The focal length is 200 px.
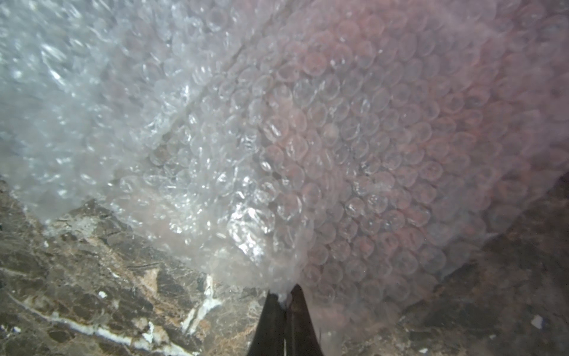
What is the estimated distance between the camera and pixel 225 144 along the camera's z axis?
97mm

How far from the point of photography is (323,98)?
0.09 m

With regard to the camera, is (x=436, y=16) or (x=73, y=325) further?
(x=73, y=325)

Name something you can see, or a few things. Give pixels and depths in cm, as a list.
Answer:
- bubble wrap [308, 138]: 9.4 cm

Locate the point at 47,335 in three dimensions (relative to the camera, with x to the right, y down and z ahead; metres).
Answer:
(-0.157, 0.095, 0.133)

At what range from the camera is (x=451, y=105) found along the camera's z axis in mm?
92

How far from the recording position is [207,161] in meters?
0.10

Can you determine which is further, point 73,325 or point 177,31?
point 73,325

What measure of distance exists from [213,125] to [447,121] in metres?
0.11

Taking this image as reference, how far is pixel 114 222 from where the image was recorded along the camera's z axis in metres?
0.12

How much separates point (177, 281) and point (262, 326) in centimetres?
8.1

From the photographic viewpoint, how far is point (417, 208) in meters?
0.10

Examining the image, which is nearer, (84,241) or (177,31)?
(177,31)

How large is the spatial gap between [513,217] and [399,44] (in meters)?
0.10

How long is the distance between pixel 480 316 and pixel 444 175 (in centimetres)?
7.9

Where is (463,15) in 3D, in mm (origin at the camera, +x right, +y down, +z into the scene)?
(82, -70, 90)

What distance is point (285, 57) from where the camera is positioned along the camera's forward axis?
92 millimetres

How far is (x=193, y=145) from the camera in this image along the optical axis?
0.10 m
